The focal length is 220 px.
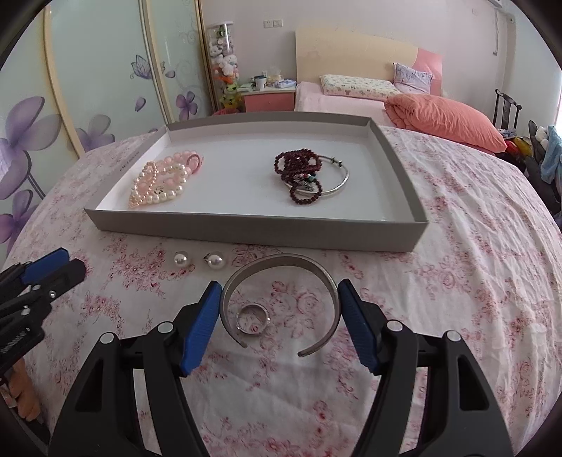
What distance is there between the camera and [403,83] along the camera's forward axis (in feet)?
4.708

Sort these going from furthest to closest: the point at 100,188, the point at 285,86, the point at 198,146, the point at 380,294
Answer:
1. the point at 285,86
2. the point at 198,146
3. the point at 100,188
4. the point at 380,294

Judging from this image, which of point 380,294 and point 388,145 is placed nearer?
point 380,294

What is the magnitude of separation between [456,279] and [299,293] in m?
0.132

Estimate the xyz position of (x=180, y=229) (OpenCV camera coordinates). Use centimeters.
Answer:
(-8.1, 0.1, 16.3)

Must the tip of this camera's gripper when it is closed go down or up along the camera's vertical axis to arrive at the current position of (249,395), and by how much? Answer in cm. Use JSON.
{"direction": "down", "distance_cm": 5.9}

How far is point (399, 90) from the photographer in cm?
140.5

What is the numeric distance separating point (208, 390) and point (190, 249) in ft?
0.365

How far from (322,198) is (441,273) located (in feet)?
0.418

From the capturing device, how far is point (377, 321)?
74mm

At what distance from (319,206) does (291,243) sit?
52 mm

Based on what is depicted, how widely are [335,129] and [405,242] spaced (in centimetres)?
20.6

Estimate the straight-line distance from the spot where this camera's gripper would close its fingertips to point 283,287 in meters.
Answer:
0.015

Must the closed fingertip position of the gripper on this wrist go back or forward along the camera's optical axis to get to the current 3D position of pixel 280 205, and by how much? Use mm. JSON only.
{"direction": "forward", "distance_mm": 67}

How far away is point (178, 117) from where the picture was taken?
1.423m

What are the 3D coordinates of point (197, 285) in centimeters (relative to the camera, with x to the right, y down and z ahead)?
(-6.1, 4.2, 14.7)

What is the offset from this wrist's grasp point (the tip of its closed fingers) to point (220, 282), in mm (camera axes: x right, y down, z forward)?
(-45, 2, 19)

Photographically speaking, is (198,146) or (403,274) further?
(198,146)

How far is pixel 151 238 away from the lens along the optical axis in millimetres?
180

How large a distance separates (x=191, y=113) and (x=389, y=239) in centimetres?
196.8

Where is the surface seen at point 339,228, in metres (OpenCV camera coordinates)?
(0.038, 0.000, 0.138)

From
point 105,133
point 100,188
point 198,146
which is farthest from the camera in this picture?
point 105,133

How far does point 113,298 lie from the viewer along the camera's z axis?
0.450ft

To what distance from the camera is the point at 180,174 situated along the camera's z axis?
218mm

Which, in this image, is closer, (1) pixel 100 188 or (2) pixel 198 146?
(1) pixel 100 188

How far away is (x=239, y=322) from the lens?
12.8 centimetres

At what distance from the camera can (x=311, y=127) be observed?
286 mm
